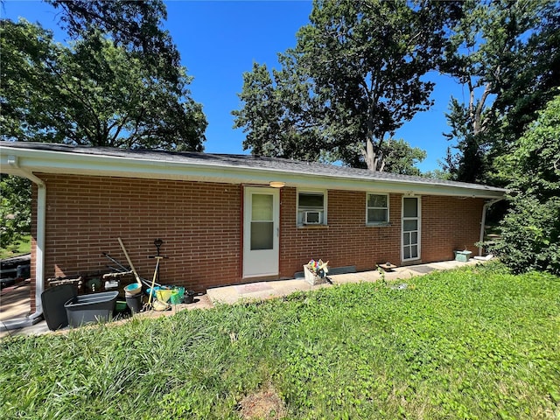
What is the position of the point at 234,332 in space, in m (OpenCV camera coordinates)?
(-0.62, 1.66, 3.32)

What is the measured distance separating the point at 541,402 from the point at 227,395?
286 centimetres

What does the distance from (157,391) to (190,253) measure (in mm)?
3054

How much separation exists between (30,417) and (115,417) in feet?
2.16

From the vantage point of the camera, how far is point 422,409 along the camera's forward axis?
213cm

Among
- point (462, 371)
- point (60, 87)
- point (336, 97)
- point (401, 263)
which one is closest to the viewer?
point (462, 371)

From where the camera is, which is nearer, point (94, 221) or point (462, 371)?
point (462, 371)

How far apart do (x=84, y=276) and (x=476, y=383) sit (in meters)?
5.70

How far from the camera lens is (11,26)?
10727mm

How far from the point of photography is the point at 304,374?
2508mm

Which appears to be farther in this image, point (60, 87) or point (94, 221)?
point (60, 87)

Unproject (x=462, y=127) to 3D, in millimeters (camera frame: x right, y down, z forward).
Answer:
(12800, -5802, 17141)

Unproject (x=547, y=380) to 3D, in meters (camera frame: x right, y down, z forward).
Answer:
(2.72, 1.73, 2.49)

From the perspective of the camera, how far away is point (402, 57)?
54.9 ft

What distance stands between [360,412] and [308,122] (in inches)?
765

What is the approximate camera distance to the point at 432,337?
10.4ft

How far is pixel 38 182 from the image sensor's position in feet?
13.0

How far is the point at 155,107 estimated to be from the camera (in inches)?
583

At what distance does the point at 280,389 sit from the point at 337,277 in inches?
164

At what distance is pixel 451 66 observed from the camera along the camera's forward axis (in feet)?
55.7

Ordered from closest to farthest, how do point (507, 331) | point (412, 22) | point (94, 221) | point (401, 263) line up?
point (507, 331) < point (94, 221) < point (401, 263) < point (412, 22)

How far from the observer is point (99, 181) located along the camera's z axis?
4.48 meters
